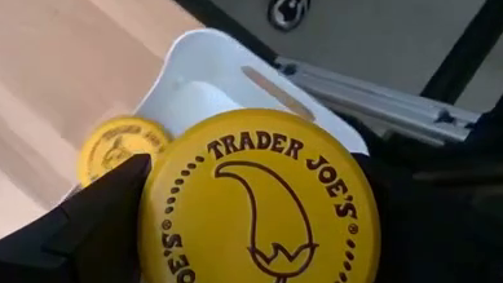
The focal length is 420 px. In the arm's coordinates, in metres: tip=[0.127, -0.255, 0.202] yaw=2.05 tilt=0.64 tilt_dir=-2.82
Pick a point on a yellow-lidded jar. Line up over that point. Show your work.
Yellow-lidded jar: at (259, 221)
Spot straight below the gripper: (247, 179)
Gap right in the image ≈ -0.003 m
Gap up in the image ≈ -0.011 m
Image right, in the arm's axes = (cos(yaw), sin(yaw)) = (cos(2.05), sin(2.05)) = (-0.461, 0.887)
Image up, in the arm's axes = (-sin(yaw), cos(yaw)) = (-0.887, -0.461)
Move = gap right × image right + gap up × image up = -0.003 × (-0.461, 0.887) + (-0.011) × (-0.887, -0.461) = (0.011, 0.002) m
New position = tip + move = (0.127, -0.255) + (0.011, 0.002) = (0.138, -0.253) m
Distance to move = √(0.011² + 0.002²) = 0.011 m
Already lined up (within 0.02 m)? 0.011 < 0.02, so yes
